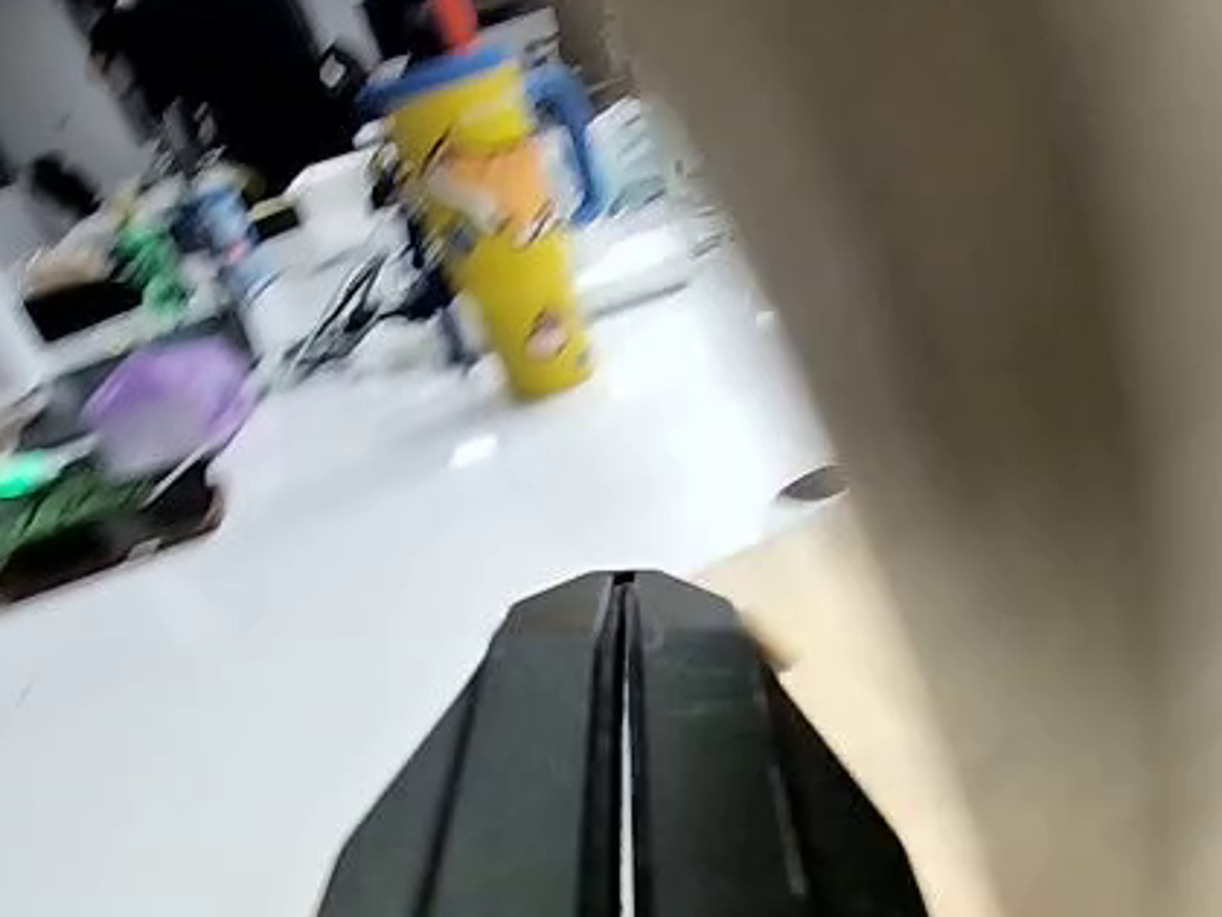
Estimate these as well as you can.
Query: How wide should I open the fingers to get around the yellow cup? Tell me briefly.
Result: Just about 3.1 inches.
